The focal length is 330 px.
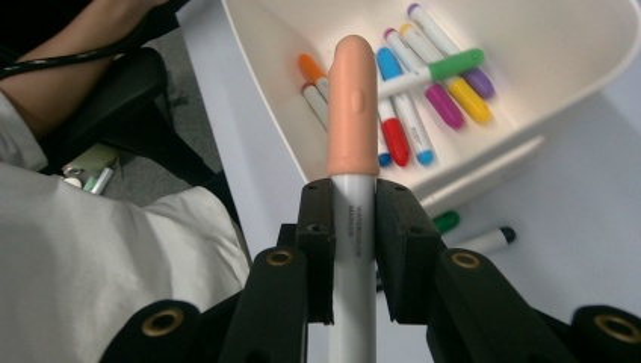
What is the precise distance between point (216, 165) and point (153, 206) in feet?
2.564

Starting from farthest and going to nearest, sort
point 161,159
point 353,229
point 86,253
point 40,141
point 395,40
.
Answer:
point 161,159
point 40,141
point 86,253
point 395,40
point 353,229

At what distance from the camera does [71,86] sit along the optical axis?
431 mm

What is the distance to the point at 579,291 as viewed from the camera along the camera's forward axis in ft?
0.802

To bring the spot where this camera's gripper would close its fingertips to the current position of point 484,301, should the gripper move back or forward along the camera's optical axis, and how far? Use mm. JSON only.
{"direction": "back", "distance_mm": 59}

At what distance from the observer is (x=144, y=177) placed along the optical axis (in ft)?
4.530

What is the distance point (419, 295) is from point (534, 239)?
0.245 meters

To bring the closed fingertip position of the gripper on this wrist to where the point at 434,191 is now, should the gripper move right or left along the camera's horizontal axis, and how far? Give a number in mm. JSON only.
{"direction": "right", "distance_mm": 55}

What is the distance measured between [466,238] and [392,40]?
0.684ft

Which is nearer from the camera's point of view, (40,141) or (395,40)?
(395,40)

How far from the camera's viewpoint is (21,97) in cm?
41.6

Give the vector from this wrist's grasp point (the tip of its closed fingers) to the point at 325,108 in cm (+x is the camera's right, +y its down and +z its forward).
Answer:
(-0.3, -8.1, 22.4)

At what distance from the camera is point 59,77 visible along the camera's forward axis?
0.420 m

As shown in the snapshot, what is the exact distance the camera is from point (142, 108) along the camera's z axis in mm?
483

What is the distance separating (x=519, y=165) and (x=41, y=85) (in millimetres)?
544

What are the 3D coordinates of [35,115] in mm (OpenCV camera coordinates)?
(-374, -86, 429)

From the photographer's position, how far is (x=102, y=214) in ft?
1.340

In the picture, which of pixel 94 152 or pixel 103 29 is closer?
pixel 103 29

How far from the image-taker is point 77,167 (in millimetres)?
1416

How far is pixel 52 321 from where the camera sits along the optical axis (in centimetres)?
33.5

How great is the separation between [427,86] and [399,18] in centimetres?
9.6

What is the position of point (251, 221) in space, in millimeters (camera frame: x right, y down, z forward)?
(-74, 44, 359)

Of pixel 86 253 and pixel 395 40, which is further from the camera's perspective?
pixel 86 253

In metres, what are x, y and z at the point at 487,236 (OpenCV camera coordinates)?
(0.137, 0.045, 0.268)

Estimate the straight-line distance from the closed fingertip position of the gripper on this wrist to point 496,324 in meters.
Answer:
0.068

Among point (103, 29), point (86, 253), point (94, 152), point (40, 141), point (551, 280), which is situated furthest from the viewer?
point (94, 152)

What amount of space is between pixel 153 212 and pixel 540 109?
1.540 feet
